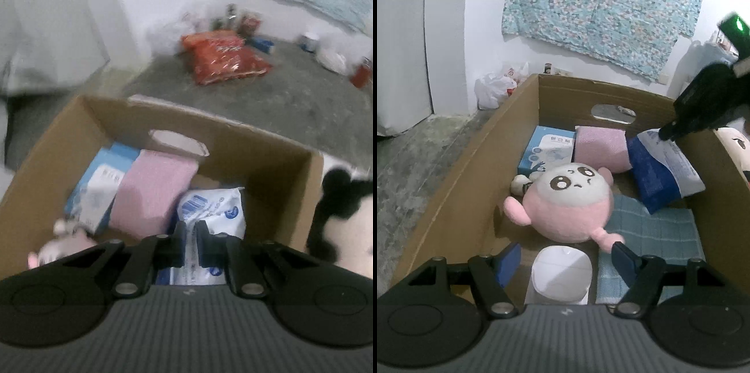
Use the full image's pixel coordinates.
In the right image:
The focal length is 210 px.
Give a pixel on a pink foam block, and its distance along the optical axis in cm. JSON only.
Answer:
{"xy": [600, 146], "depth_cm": 32.4}

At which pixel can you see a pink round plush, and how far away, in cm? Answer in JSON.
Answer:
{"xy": [565, 206], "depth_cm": 19.6}

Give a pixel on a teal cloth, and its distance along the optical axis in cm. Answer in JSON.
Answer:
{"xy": [653, 230], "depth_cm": 24.5}

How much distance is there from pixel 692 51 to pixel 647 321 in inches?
69.05

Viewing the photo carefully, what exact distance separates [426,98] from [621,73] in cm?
141.0

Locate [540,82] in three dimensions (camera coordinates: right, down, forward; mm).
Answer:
(-41, -182, 344)

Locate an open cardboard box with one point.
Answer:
[455, 183]

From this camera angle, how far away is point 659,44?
115.9cm

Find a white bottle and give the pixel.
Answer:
(561, 276)

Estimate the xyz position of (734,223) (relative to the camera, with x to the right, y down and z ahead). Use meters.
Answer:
(0.189, 0.039, 0.181)

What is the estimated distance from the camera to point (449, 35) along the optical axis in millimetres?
964

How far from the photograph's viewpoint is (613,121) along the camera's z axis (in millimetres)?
359

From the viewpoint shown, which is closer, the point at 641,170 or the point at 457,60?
the point at 641,170

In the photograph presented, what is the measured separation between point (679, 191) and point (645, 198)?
1.85 inches

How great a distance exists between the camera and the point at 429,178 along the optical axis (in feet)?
2.63

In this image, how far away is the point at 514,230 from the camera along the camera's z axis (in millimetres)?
232

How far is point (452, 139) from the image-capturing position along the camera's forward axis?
1.01m

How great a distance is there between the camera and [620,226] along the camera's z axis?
24.4cm

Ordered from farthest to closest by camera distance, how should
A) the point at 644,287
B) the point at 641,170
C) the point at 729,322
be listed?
the point at 641,170, the point at 644,287, the point at 729,322

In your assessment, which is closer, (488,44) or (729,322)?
(729,322)

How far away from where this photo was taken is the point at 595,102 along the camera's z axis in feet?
1.15

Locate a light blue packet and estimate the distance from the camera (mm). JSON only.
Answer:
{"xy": [547, 149], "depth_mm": 317}
